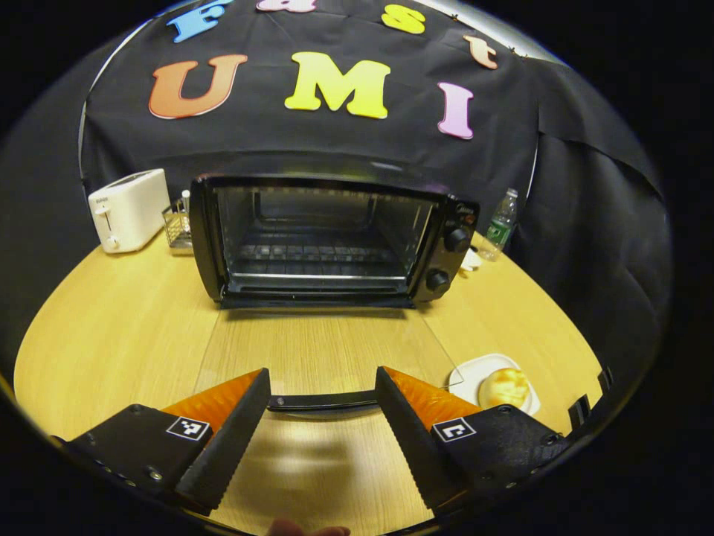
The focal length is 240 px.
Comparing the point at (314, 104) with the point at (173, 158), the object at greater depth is the point at (314, 104).
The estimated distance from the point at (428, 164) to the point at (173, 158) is 82.6cm.
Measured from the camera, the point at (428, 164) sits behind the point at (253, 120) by 22.7cm.
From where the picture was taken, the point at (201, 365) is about 19.0cm away.
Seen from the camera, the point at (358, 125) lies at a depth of 62.3cm.
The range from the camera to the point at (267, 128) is 54.4cm.
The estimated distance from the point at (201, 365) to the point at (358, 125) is 78.1cm.
